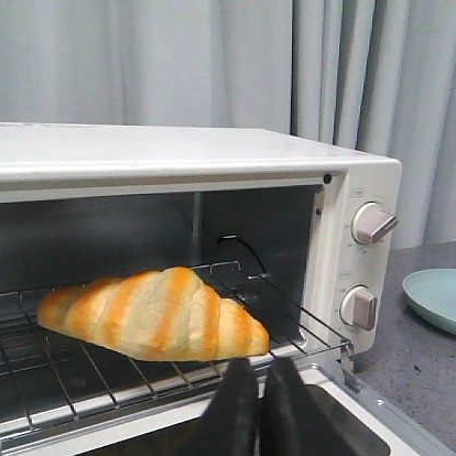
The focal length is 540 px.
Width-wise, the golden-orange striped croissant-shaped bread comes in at six centimetres.
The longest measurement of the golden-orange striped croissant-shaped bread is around fifteen centimetres.
